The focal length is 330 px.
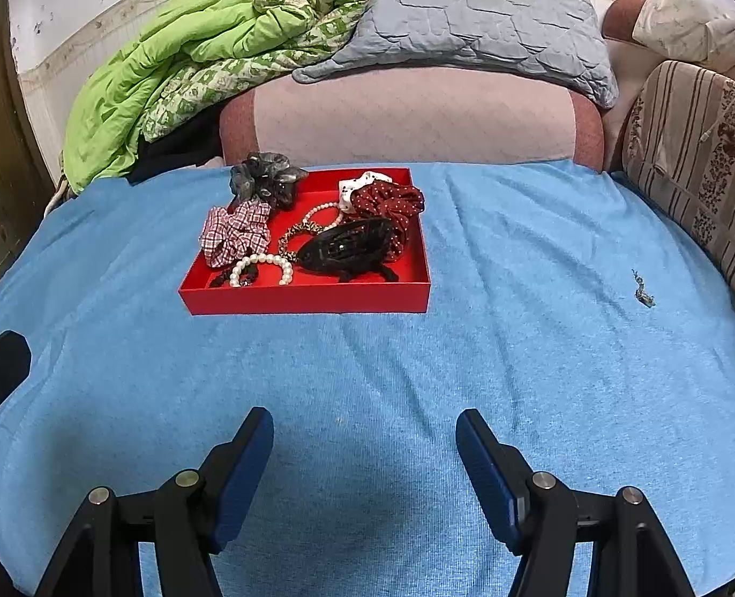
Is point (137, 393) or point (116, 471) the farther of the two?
point (137, 393)

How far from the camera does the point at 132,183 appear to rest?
1.829 ft

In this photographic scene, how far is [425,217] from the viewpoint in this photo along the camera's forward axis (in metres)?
0.401

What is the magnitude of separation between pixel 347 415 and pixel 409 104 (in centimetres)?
53.0

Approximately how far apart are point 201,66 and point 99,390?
0.668 m

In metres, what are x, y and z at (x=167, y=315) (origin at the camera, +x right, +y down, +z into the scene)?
(-0.211, 0.014, 0.303)

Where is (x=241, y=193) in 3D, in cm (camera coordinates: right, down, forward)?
(-15.4, -13.2, 37.3)

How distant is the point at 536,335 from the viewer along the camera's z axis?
0.264 meters

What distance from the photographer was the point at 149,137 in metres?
0.550

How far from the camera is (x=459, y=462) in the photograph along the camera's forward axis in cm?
19.2

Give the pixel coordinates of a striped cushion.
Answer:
(718,156)

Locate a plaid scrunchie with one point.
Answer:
(236, 231)

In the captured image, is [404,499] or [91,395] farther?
[91,395]

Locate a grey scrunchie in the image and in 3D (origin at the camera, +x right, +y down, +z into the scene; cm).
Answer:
(265, 177), at (-13.0, -15.9, 39.4)

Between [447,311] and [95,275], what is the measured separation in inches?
18.90

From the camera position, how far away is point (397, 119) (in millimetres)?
530

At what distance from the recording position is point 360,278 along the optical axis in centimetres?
32.3

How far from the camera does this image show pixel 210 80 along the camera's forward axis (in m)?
0.484

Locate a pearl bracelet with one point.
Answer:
(263, 265)

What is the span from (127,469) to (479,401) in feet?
0.932

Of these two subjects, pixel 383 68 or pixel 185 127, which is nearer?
pixel 383 68

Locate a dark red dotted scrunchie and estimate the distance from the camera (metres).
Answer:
(391, 201), 0.334 metres

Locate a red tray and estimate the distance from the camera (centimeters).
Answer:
[306,300], 28.4 centimeters
